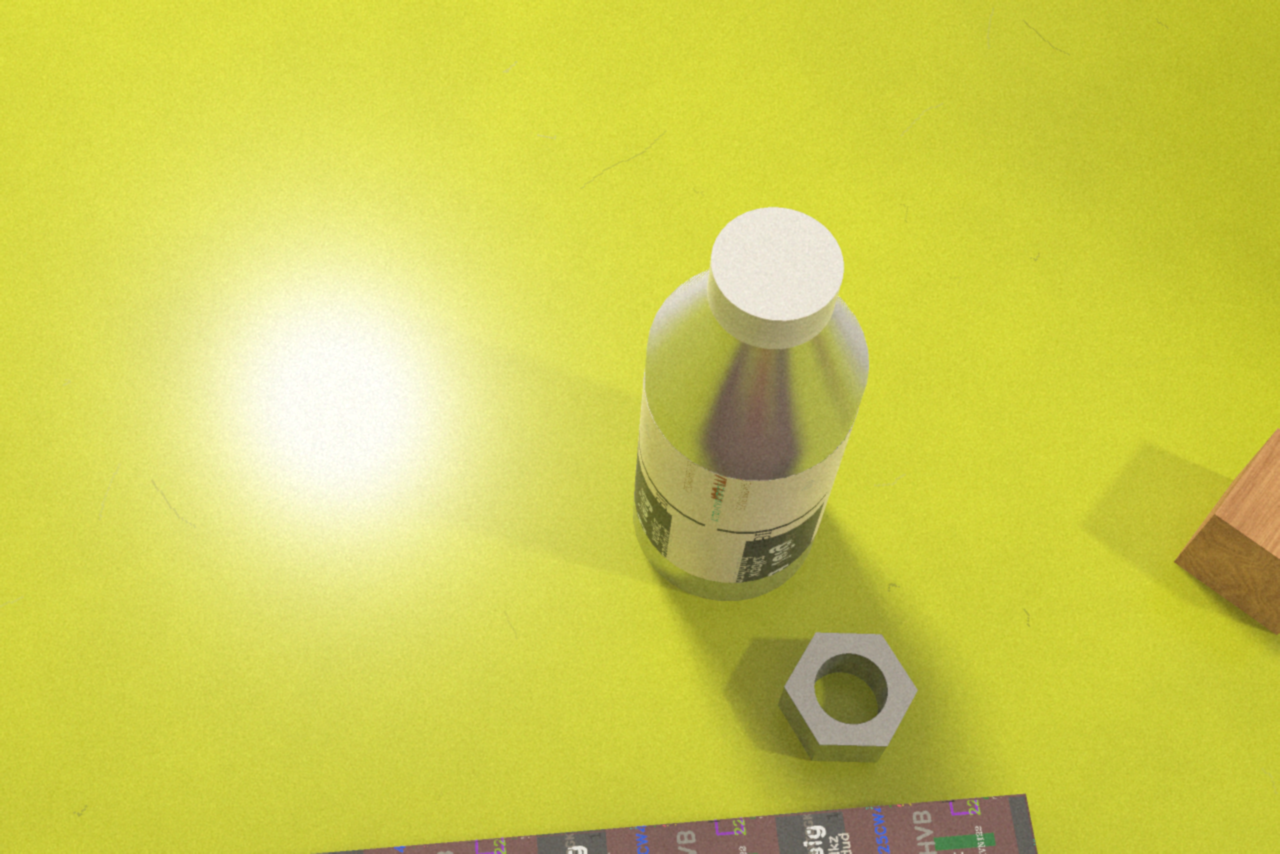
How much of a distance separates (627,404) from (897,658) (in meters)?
0.113

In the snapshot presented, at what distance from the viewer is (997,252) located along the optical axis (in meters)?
0.548

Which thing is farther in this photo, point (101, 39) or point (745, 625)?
point (101, 39)

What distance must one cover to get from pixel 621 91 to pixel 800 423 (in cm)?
21.2

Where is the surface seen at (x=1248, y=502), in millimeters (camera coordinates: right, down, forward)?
(172, 21, 471)

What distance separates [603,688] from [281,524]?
0.108 metres

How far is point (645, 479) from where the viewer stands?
45.5 centimetres

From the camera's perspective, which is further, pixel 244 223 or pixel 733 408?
pixel 244 223

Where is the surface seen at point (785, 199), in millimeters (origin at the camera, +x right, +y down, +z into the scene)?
(48, -76, 554)

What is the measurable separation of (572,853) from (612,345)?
6.76 inches

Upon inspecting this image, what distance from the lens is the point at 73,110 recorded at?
0.559 meters

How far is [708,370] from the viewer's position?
15.49 inches

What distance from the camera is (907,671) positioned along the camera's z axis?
1.581 ft

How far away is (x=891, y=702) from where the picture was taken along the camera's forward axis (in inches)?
18.11

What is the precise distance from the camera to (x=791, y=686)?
46.1 cm

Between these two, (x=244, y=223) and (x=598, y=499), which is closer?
(x=598, y=499)

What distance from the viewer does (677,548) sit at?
46.7 centimetres

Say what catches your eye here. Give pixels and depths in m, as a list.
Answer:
- nut (859,663): 0.471 m
